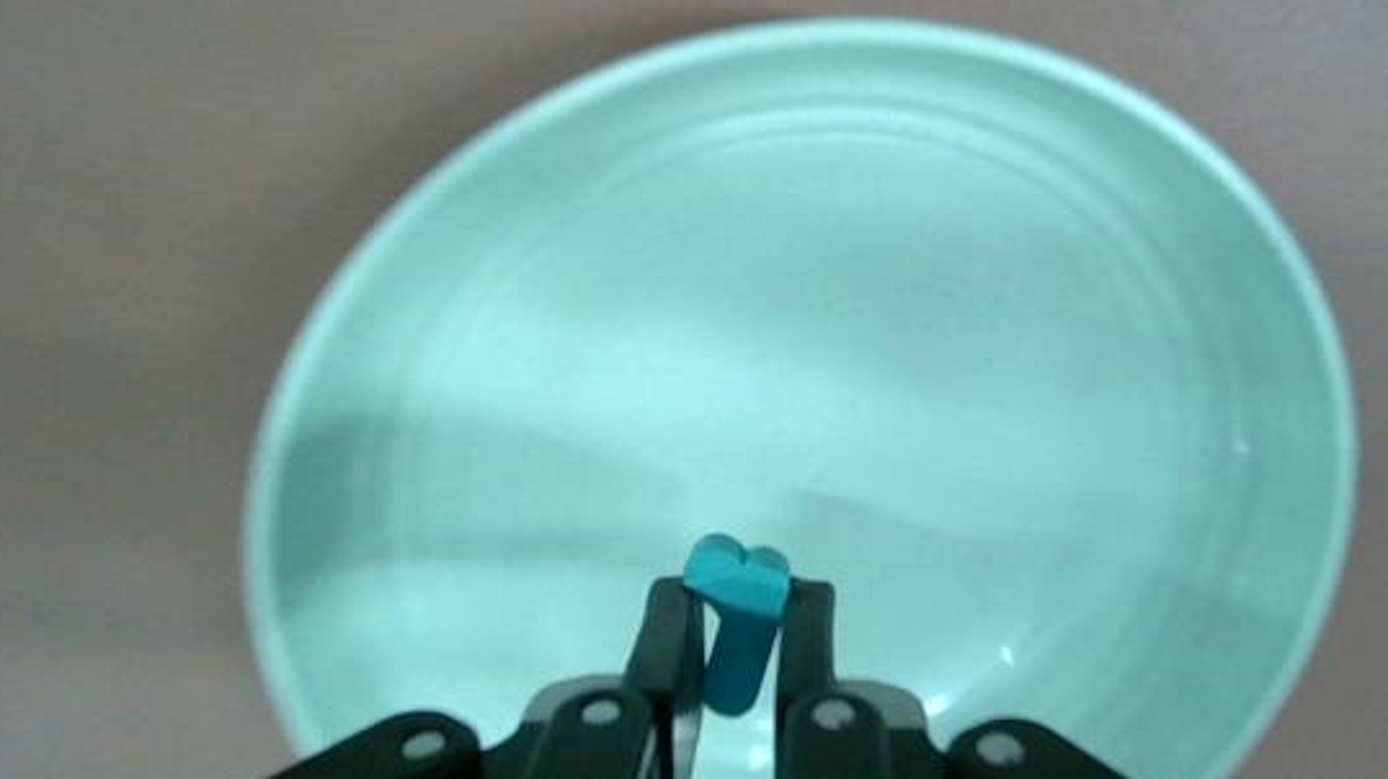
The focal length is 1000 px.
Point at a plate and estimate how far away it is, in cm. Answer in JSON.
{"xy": [901, 303], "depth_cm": 18.6}
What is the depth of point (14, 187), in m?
0.165
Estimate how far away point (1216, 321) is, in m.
0.187
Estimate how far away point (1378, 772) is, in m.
0.251
